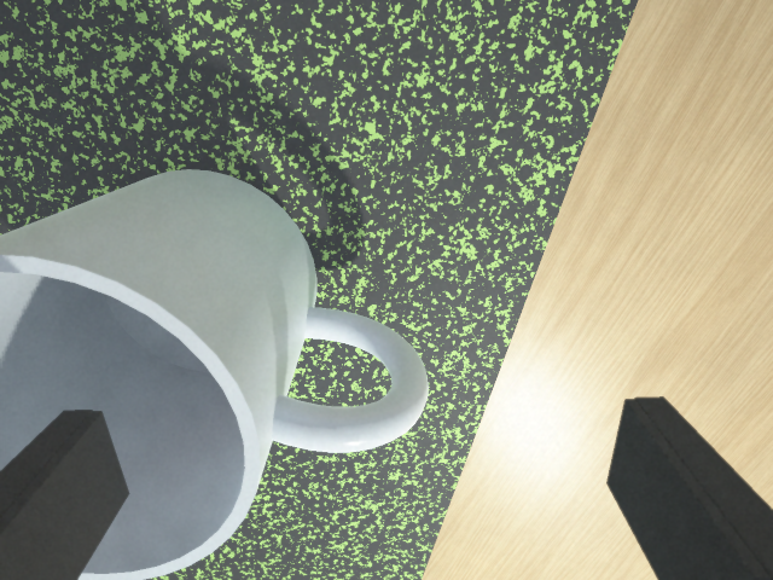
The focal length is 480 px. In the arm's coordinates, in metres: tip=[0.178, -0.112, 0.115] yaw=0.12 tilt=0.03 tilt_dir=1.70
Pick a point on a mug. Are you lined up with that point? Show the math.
Mug: pixel (150, 384)
Where the gripper would land: (375, 263)
Error right in the image ≈ -0.078 m
Error up in the image ≈ -0.036 m
Image right, in the arm's axes = (cos(yaw), sin(yaw)) = (cos(0.12), sin(0.12)) = (0.993, 0.120)
Image up, in the arm's axes = (-sin(yaw), cos(yaw)) = (-0.120, 0.993)
Move = error right × image right + error up × image up = -0.078 × (0.993, 0.120) + (-0.036) × (-0.120, 0.993) = (-0.073, -0.045) m
Goal = tip + move = (0.178, -0.112) + (-0.073, -0.045) = (0.105, -0.157) m
Length of the move = √((-0.073)² + (-0.045)²) = 0.086 m
Lined up (within 0.02 m)? 0.086 ≥ 0.02, so no
